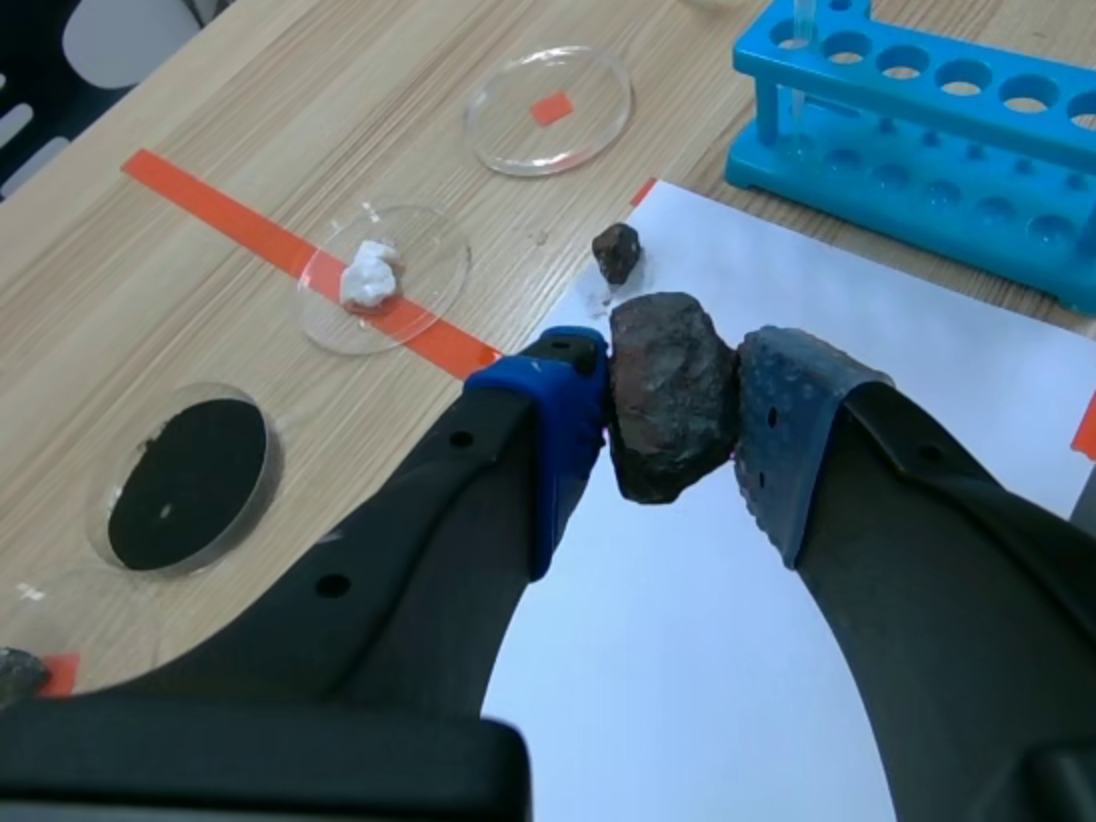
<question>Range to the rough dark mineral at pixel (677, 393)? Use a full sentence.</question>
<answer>From where the picture was taken, the rough dark mineral at pixel (677, 393) is about 13.3 cm away.</answer>
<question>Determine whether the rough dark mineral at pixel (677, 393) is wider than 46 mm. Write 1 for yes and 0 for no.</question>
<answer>0</answer>
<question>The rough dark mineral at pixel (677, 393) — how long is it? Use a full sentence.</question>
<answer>The longest side of the rough dark mineral at pixel (677, 393) is approximately 3.7 cm.</answer>
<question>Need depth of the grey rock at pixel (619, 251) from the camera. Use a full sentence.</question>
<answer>From where the picture was taken, the grey rock at pixel (619, 251) is about 34.1 cm away.</answer>
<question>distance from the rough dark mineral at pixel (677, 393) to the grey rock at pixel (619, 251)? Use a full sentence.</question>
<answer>The rough dark mineral at pixel (677, 393) and the grey rock at pixel (619, 251) are 21.5 cm apart.</answer>
